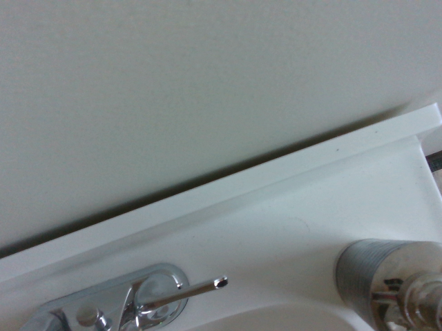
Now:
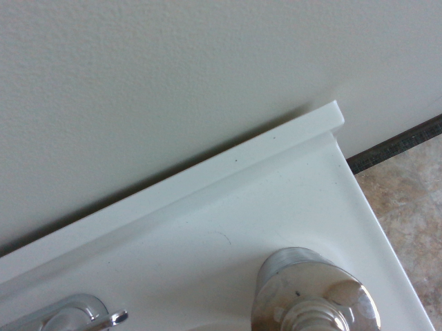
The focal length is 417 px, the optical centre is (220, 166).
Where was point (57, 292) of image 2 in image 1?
[143, 259]
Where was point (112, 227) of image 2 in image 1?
[210, 201]
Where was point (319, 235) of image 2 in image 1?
[396, 230]
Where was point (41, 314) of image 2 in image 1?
[127, 278]
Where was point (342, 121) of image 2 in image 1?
[440, 123]
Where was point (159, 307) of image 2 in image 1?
[238, 283]
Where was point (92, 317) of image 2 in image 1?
[178, 284]
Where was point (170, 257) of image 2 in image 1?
[251, 237]
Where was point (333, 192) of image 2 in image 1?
[413, 191]
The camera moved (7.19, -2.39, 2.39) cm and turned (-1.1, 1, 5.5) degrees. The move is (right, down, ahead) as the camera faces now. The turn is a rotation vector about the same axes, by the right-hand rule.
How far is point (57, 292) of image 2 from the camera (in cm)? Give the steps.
Same point in image 1: (143, 259)
Lens distortion: small
Without the rotation = (143, 259) rotated by (1.1, -1, -5.5) degrees = (145, 258)
Parallax in x = 145 - 57 = 88 px
Pixels from centre = 145 - 220 = -75 px
Depth = (focal length · move right - pixels from centre · move ahead) / parallax = (417 · 7.19 - (-75) · 2.39) / 88 = (2998.23 - (-179.25)) / 88 = 3177.48 / 88 = 36.1 cm
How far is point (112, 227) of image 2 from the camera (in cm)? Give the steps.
Same point in image 1: (210, 201)
Lens distortion: small
Without the rotation = (210, 201) rotated by (1.1, -1, -5.5) degrees = (206, 194)
Parallax in x = 206 - 112 = 94 px
Pixels from centre = 206 - 220 = -14 px
Depth = (focal length · move right - pixels from centre · move ahead) / parallax = (417 · 7.19 - (-14) · 2.39) / 94 = (2998.23 - (-33.46)) / 94 = 3031.69 / 94 = 32.3 cm
